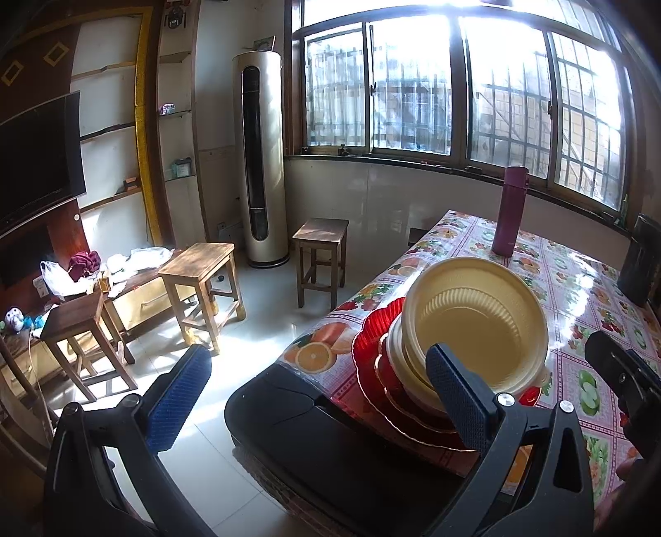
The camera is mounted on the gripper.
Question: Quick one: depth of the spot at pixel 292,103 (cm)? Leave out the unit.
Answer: 173.6

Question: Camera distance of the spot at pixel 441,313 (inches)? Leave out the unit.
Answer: 9.0

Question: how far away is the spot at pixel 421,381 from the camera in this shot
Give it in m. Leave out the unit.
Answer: 0.163

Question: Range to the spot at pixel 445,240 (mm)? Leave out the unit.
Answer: 554

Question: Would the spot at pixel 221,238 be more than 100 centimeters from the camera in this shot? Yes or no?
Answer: yes

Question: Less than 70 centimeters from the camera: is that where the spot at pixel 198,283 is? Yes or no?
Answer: no

